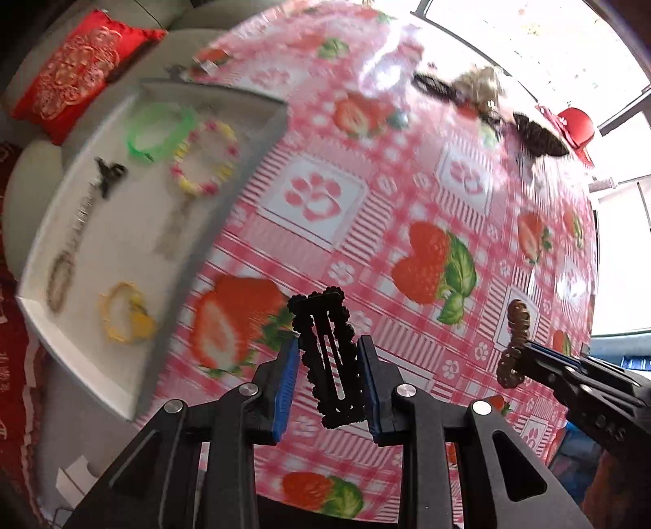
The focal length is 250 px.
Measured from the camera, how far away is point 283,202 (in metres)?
0.19

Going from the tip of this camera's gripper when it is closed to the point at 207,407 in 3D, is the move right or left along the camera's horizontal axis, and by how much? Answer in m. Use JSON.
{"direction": "left", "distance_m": 0.042}

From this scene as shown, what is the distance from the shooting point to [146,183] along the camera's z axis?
17.0 cm

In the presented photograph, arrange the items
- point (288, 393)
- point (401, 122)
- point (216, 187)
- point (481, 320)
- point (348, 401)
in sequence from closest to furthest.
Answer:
1. point (288, 393)
2. point (348, 401)
3. point (216, 187)
4. point (481, 320)
5. point (401, 122)

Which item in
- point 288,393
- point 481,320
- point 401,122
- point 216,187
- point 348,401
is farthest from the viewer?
point 401,122

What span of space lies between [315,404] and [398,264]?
0.419 ft

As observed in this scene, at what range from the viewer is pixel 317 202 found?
0.640 ft

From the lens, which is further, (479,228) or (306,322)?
(479,228)

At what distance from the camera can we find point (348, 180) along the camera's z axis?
0.664 ft

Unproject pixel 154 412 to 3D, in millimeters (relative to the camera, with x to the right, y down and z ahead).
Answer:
(-145, 112, 149)

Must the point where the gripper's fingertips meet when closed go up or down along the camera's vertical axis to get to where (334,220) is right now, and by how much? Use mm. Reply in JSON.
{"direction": "up", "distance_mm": 80}

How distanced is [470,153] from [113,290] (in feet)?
1.28

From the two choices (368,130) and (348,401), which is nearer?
(348,401)

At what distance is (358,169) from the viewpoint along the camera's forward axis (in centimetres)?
20.6

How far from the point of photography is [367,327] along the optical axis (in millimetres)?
185

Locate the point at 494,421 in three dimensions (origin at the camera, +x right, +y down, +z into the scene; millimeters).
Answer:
(53, 46, 57)

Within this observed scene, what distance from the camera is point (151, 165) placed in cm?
17.3

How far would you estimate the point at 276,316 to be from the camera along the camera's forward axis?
0.18 metres

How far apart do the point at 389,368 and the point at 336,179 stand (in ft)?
0.53

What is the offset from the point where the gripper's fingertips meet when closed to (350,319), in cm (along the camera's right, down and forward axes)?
(1.7, -0.3, 5.4)

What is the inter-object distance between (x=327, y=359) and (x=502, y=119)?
16.48 inches

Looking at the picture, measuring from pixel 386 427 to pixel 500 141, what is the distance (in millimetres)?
374

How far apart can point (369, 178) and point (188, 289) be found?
0.574 ft

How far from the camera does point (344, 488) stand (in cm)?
16.2

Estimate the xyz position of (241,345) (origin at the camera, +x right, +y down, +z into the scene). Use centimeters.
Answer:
(-6.3, 4.9, 17.0)

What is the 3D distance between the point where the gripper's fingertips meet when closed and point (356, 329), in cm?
5.8
